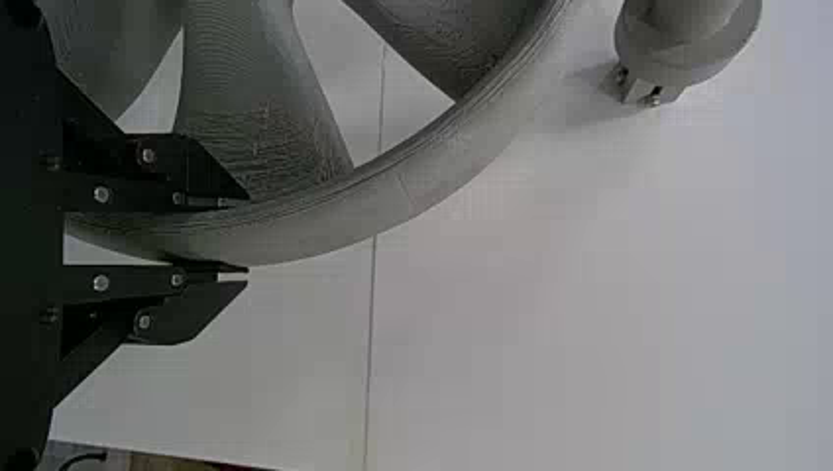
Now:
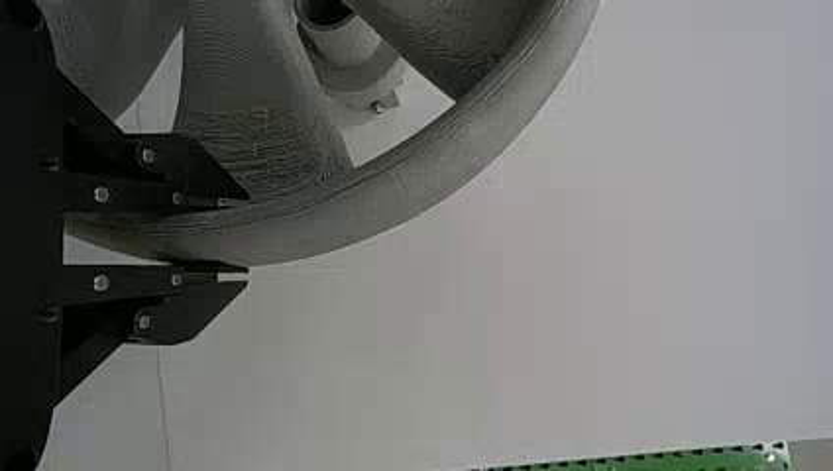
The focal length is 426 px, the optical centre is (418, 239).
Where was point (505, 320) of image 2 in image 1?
[787, 354]
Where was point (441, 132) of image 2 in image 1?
moved
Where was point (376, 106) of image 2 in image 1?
[652, 98]
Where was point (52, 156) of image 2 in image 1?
on the gripper
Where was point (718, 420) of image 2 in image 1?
out of view
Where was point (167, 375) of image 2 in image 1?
[379, 349]
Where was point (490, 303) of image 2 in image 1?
[767, 330]
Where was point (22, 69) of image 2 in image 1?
on the gripper
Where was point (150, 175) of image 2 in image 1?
on the gripper
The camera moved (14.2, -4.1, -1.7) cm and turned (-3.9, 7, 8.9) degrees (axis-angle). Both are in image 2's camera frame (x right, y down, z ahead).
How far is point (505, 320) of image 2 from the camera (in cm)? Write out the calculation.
Match in image 1: (787, 354)
Lens distortion: small
Without the rotation = (787, 354) rotated by (3.9, -7, -8.9) degrees = (711, 266)
Disparity in x = 711 - 505 = 206 px
Pixels from centre = 711 - 418 = 293 px
Depth = (focal length * move right - pixels from centre * move ahead) / disparity = (426 * 14.2 - 293 * (-1.7)) / 206 = (6049.2 - (-498.1)) / 206 = 6547.3 / 206 = 31.8 cm
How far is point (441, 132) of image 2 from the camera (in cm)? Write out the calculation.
Match in image 1: it moved, so can't triangulate
Depth ~ 11.3 cm
